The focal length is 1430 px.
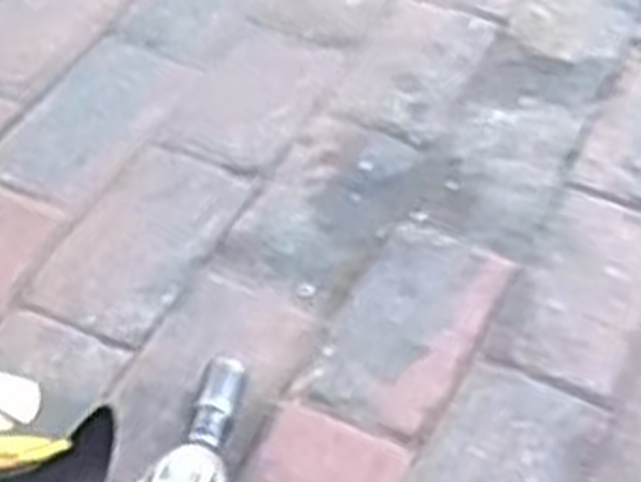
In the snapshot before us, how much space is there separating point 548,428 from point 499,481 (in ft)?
0.191

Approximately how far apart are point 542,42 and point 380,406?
44.7 cm

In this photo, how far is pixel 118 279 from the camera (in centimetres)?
103.8

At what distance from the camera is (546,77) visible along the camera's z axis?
48.98 inches

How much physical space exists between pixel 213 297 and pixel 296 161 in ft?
0.535

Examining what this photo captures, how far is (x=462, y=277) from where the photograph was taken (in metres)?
1.065

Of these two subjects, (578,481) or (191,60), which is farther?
(191,60)

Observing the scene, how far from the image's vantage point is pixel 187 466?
0.842 meters

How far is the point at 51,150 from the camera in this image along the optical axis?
1.124 m

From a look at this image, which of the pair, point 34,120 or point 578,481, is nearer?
point 578,481

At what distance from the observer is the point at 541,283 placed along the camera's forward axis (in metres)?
1.070

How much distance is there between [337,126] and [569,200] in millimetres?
192

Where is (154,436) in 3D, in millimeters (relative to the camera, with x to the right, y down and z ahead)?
(-108, 127, 920)

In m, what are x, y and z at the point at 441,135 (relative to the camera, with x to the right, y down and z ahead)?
(0.097, -0.085, 1.182)

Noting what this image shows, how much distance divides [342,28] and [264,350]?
39.1 cm

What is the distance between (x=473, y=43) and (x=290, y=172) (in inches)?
9.42

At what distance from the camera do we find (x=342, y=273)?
3.484 feet

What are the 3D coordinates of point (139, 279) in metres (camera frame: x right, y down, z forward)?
(-0.132, 0.028, 1.039)

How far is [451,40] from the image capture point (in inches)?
50.27

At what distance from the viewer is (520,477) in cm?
94.1
